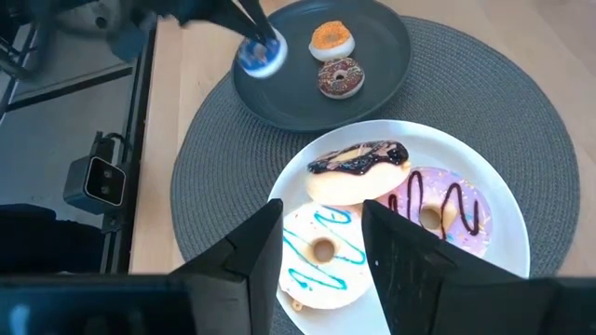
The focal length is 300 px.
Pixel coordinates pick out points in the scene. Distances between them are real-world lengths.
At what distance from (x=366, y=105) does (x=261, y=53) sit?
0.11m

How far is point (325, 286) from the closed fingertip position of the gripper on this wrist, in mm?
124

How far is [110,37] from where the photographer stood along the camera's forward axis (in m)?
0.22

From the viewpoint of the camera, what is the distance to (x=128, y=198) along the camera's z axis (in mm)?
325

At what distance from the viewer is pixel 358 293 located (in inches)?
8.37

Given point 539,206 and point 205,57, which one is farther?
point 205,57

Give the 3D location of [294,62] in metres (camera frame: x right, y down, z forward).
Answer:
(-0.004, -0.124, 0.355)

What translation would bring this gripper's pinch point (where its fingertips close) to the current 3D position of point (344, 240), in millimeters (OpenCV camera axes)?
(24, 36, 117)

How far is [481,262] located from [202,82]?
38.7cm

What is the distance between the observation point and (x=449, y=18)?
349 mm

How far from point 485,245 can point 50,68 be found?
9.116 ft

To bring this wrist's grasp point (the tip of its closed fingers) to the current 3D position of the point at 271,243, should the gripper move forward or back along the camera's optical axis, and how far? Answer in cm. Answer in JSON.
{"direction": "back", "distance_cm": 3.1}

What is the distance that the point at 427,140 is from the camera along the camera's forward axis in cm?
26.3

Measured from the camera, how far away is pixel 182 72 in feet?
1.34

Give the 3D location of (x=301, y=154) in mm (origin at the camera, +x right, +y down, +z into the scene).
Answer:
(3, -12, 279)

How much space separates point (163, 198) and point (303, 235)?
0.566ft

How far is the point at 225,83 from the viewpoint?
37.5 cm

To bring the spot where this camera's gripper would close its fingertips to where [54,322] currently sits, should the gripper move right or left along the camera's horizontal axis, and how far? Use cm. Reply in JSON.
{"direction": "left", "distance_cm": 3.9}

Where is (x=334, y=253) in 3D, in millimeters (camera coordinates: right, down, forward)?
(28, 64, 227)

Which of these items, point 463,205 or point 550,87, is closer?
point 463,205

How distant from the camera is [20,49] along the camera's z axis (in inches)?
91.65

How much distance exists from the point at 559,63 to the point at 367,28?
0.633 ft

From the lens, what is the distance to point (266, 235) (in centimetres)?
7.6

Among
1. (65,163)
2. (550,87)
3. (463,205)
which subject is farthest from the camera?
(65,163)

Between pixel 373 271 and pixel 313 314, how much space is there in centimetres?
14.5

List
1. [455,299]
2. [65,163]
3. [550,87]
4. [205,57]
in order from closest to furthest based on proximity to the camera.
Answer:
1. [455,299]
2. [550,87]
3. [205,57]
4. [65,163]

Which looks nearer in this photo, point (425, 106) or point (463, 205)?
point (463, 205)
